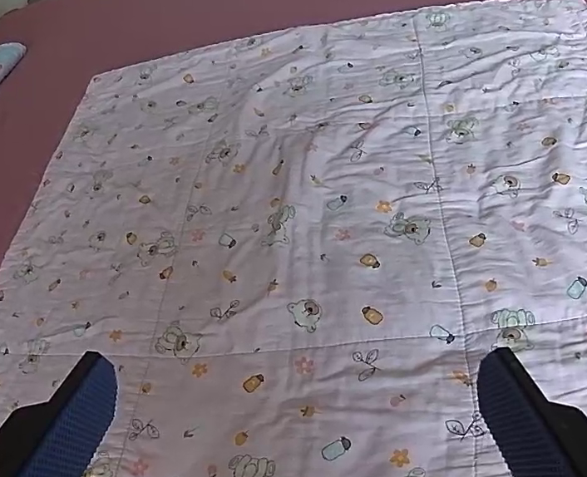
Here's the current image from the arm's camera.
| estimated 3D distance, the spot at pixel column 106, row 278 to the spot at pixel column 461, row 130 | 53 cm. |
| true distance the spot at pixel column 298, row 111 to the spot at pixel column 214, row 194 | 20 cm. |
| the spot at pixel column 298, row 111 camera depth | 79 cm. |
